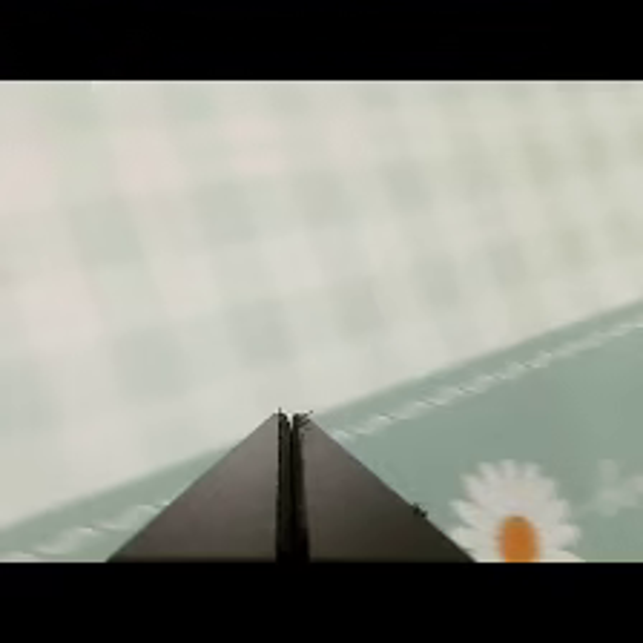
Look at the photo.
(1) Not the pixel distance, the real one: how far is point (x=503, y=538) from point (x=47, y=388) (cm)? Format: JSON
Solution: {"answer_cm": 32.5}
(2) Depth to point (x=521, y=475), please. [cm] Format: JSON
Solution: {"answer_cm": 50.5}
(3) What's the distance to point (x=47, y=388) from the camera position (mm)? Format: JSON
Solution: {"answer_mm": 364}
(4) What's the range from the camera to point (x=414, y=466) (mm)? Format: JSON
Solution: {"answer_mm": 464}
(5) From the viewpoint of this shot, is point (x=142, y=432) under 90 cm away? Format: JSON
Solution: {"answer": true}
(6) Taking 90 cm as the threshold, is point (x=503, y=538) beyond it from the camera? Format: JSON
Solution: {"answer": false}
